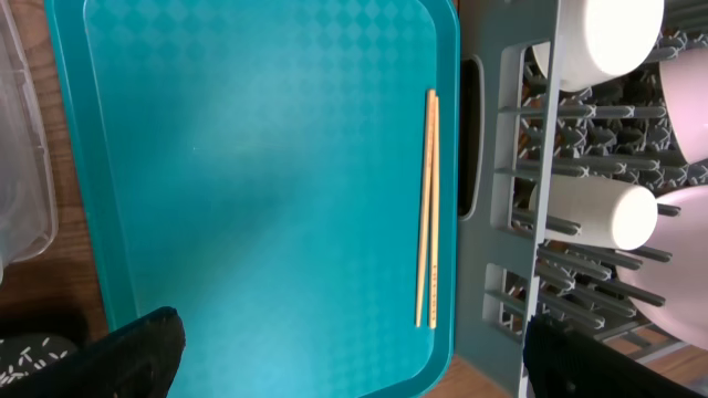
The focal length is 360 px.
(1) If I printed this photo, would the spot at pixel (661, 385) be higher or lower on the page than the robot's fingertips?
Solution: In the photo, the spot at pixel (661, 385) appears lower than the robot's fingertips.
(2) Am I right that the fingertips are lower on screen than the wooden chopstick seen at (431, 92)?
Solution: Yes.
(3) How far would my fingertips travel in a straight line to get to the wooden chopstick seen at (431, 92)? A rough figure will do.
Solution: Something like 28 centimetres.
